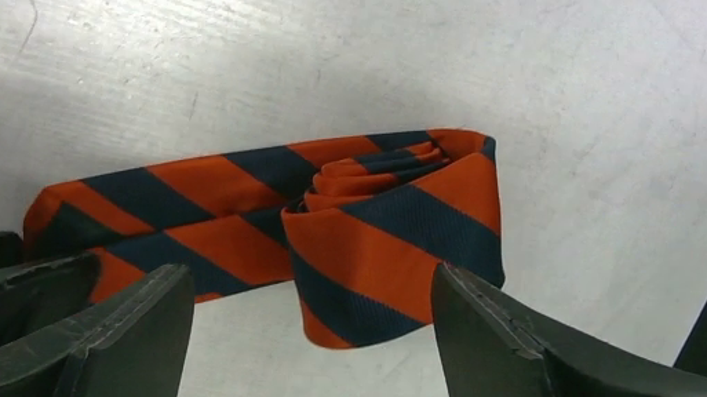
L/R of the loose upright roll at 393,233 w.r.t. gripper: Right
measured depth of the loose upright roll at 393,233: 19 centimeters
